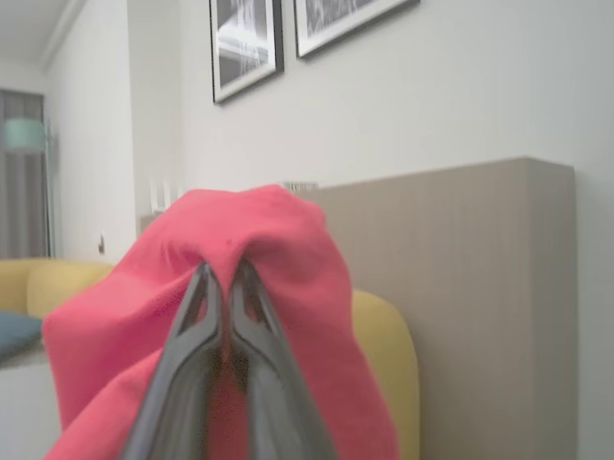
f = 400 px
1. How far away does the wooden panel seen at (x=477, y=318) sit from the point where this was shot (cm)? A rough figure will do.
Around 74 cm.
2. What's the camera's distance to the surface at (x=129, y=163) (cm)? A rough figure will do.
Around 174 cm.
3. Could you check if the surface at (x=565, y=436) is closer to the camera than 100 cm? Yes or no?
Yes.
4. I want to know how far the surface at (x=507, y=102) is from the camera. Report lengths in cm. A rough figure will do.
Around 95 cm.
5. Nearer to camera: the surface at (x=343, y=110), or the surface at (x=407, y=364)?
The surface at (x=407, y=364).
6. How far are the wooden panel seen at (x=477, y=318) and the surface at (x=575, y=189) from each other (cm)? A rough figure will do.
Around 34 cm.
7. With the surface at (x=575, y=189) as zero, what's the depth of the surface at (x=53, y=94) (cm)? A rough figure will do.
Around 191 cm.
